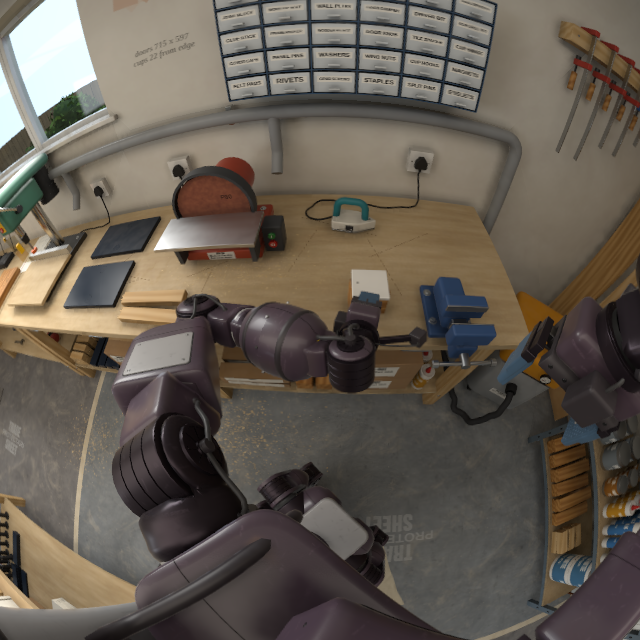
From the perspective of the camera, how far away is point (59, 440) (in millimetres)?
1230

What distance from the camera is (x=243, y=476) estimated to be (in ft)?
4.02

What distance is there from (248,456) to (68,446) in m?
1.35

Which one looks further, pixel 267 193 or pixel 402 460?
pixel 402 460

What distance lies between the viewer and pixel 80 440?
1.25m

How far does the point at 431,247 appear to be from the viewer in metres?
0.84

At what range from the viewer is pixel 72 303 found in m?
0.75

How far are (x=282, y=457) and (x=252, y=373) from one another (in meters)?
0.47

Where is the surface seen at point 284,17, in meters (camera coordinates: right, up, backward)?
(-0.082, 0.701, -0.374)

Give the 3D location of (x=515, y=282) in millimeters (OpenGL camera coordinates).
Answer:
(1161, 223, -1379)

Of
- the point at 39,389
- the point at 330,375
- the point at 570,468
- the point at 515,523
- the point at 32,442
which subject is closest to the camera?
the point at 330,375

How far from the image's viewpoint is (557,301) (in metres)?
1.35

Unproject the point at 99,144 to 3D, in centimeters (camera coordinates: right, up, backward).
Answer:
(-90.8, 72.2, -73.9)

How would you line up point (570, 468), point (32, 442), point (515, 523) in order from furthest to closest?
point (32, 442) → point (515, 523) → point (570, 468)

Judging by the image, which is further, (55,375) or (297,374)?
(55,375)

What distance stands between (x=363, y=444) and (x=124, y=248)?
4.581 feet

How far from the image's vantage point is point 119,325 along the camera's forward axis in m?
0.71

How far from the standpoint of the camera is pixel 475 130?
2.179ft

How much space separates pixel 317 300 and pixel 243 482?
1.05m

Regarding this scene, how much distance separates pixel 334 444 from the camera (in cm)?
131.5

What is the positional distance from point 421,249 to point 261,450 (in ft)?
3.87

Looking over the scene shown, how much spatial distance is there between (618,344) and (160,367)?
46.0cm

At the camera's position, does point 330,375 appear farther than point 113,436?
No
